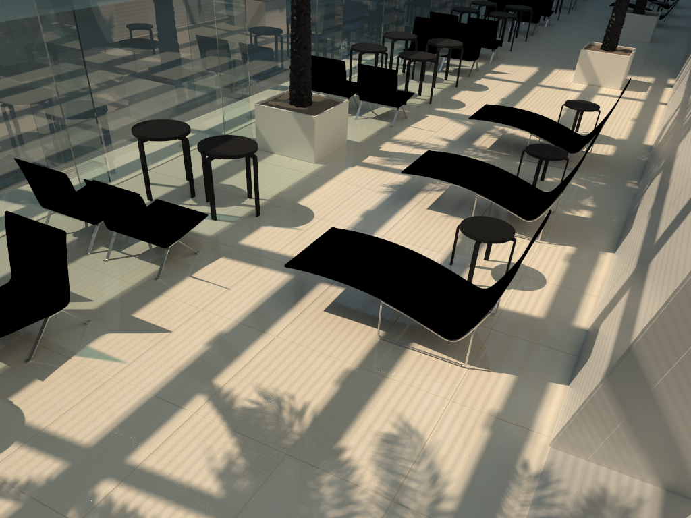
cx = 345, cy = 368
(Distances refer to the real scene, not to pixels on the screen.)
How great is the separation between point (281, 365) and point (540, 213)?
12.1 ft

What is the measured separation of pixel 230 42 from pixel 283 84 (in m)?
1.94

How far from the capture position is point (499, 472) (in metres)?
4.14

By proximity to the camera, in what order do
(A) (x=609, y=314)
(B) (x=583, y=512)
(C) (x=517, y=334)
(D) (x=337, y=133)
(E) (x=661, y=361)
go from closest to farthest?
(E) (x=661, y=361)
(B) (x=583, y=512)
(A) (x=609, y=314)
(C) (x=517, y=334)
(D) (x=337, y=133)

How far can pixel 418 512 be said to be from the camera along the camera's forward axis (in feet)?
12.6

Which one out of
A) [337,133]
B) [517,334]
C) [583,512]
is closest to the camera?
[583,512]

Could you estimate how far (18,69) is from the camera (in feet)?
19.4

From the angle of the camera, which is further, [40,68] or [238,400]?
[40,68]

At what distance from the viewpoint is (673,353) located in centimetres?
352

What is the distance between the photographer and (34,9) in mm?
5860

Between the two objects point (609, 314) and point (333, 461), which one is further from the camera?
point (609, 314)

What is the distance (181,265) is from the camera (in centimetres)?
609

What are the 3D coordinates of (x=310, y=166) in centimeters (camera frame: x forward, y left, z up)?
(835, 49, 287)

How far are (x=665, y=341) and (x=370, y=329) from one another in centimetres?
252

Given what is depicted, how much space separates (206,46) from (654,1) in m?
19.9

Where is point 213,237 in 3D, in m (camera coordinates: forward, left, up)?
(6.60, 1.48, 1.47)

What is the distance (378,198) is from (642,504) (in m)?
5.04

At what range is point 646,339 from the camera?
3555 mm

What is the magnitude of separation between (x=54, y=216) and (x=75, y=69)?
5.32ft

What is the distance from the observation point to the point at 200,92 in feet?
27.3

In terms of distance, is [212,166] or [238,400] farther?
[212,166]

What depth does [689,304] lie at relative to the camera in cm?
332

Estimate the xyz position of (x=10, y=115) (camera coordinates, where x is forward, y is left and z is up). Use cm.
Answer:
(601, 342, 258)
